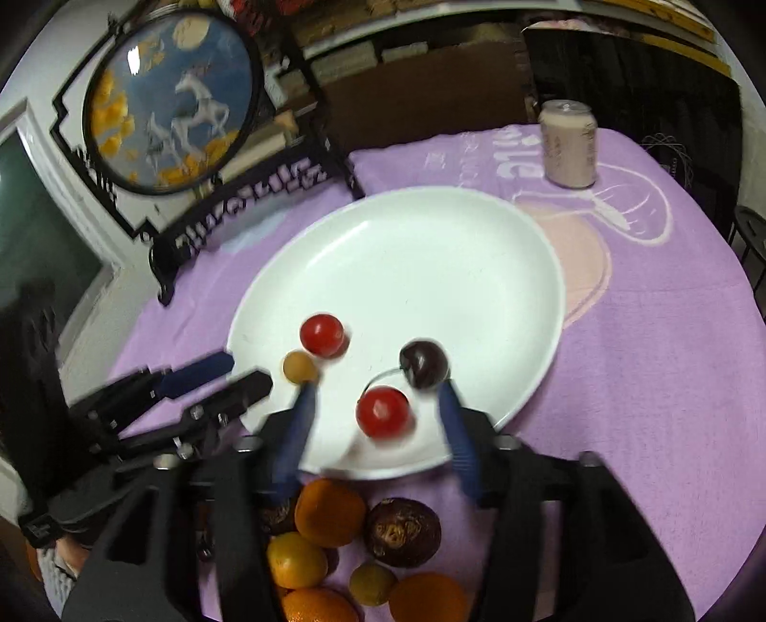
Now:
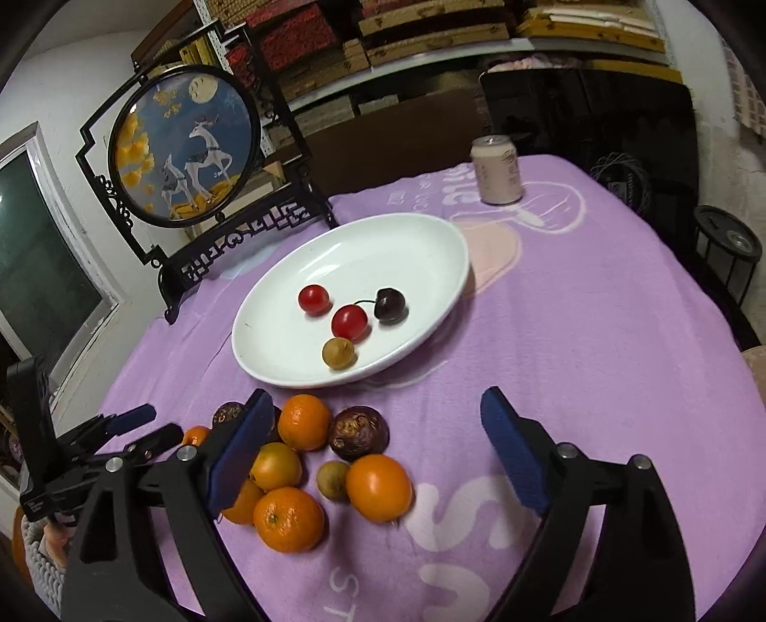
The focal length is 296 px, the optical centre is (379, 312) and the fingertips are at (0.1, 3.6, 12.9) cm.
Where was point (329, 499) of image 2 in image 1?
[366, 605]
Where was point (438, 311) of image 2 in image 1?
[518, 358]
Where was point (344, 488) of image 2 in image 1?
[386, 605]
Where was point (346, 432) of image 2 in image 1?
[389, 540]
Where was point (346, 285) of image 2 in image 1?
[375, 289]
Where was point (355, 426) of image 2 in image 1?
[401, 534]
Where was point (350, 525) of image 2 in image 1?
out of view
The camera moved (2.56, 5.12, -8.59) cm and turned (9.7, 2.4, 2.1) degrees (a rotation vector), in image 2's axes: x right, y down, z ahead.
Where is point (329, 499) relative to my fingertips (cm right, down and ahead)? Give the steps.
Match in image 1: (366, 605)
Lens distortion: too large to triangulate
Estimated depth ≈ 15.5 cm
Right of the camera ≈ -3.1 cm
Down from the camera ≈ 11.6 cm
From the fingertips = (right, down, depth) - fingertips = (-3.1, 11.6, 15.5) - (0.1, 3.6, 12.9) = (-3.2, 8.0, 2.6) cm
Between the fingers? no
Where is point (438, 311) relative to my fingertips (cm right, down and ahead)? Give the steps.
Match in image 1: (518, 358)
Lens distortion: small
Corrected for the turn = (518, 358) rotated by (-9.7, -2.4, -2.1) degrees = (511, 405)
Shift in y = 405 - 311 = 94 px
Pixels from centre = 405 - 312 = 93 px
Depth = (focal length × move down - pixels from centre × move ahead) / shift = (296 × 5.12 - 93 × (-8.59)) / 94 = (1515.52 - (-798.87)) / 94 = 2314.39 / 94 = 24.6 cm
Right of the camera = (x - centre x) × depth / focal length = (438 - 379) × 24.6 / 296 = 4.9 cm
Down from the camera = (y - centre y) × depth / focal length = (311 - 312) × 24.6 / 296 = -0.1 cm
From the fingertips = (right, down, depth) - fingertips = (4.9, -0.1, 24.6) - (0.1, 3.6, 12.9) = (4.8, -3.7, 11.7) cm
Between the fingers? no
